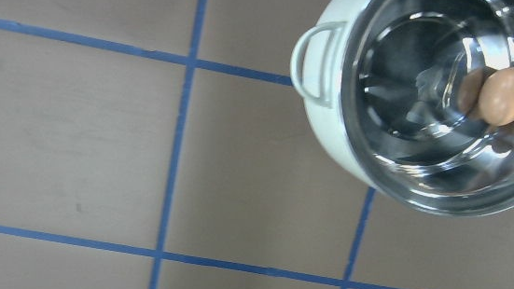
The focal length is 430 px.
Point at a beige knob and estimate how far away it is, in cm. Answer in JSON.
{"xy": [496, 96], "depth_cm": 41.0}
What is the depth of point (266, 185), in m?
0.51
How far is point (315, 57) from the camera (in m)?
0.35
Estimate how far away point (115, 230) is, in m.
0.51
